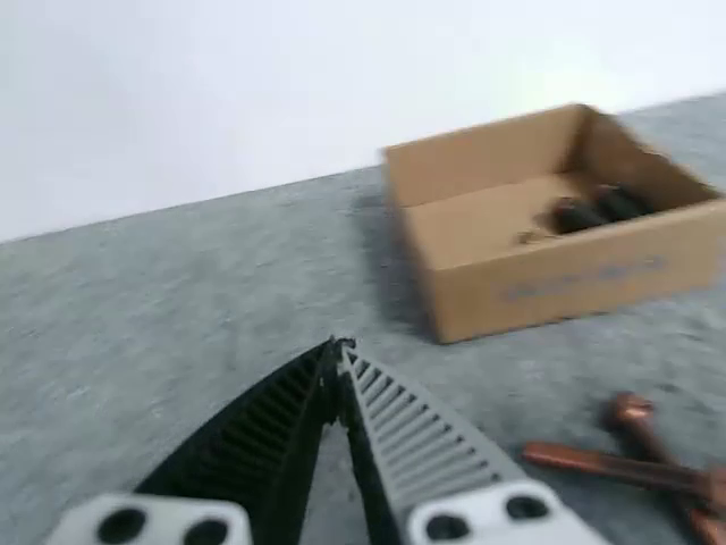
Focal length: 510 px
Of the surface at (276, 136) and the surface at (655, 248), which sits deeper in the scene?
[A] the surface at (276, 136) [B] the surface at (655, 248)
[A] the surface at (276, 136)

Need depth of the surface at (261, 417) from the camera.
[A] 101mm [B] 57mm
[A] 101mm

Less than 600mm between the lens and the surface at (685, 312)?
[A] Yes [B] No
[A] Yes

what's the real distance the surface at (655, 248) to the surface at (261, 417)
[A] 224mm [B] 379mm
[A] 224mm

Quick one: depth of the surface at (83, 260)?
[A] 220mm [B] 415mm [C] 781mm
[B] 415mm

